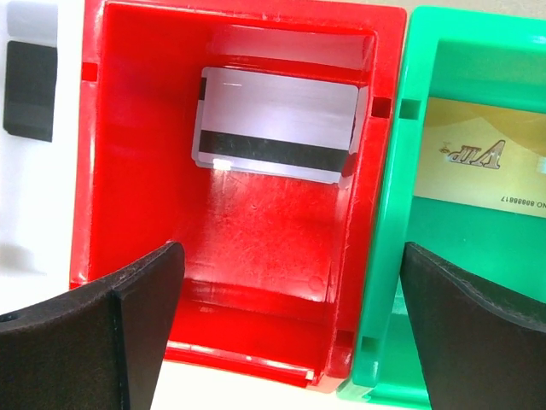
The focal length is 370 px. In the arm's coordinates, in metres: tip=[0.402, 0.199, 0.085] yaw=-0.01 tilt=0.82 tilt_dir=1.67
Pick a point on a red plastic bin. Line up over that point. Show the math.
Red plastic bin: at (273, 232)
Where the gripper would land: (304, 229)
Error right in the picture: about -0.018 m
Error up in the picture: about -0.002 m
Picture right, in the arm's axes = (cos(yaw), sin(yaw)) = (cos(-0.01), sin(-0.01)) = (1.000, -0.010)
Picture up, in the arm's axes = (-sin(yaw), cos(yaw)) = (0.010, 1.000)
Move = error right * picture right + error up * picture up = -0.018 * (1.000, -0.010) + (-0.002) * (0.010, 1.000) = (-0.018, -0.002) m
Target = tip + move = (0.402, 0.199) + (-0.018, -0.002) = (0.384, 0.197) m
Distance to move = sqrt((-0.018)^2 + (-0.002)^2) = 0.018 m
Already lined up (within 0.02 m)? 0.018 < 0.02, so yes
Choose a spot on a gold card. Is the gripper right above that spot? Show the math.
Gold card: at (496, 149)
Where the gripper would land: (304, 229)
Error right in the picture: about 0.105 m
Error up in the picture: about 0.044 m
Picture right, in the arm's axes = (cos(yaw), sin(yaw)) = (cos(-0.01), sin(-0.01)) = (1.000, -0.010)
Picture up, in the arm's axes = (-sin(yaw), cos(yaw)) = (0.010, 1.000)
Move = error right * picture right + error up * picture up = 0.105 * (1.000, -0.010) + 0.044 * (0.010, 1.000) = (0.105, 0.043) m
Target = tip + move = (0.402, 0.199) + (0.105, 0.043) = (0.507, 0.242) m
Distance to move = sqrt(0.105^2 + 0.043^2) = 0.113 m
Lined up (within 0.02 m)? 0.113 >= 0.02, so no
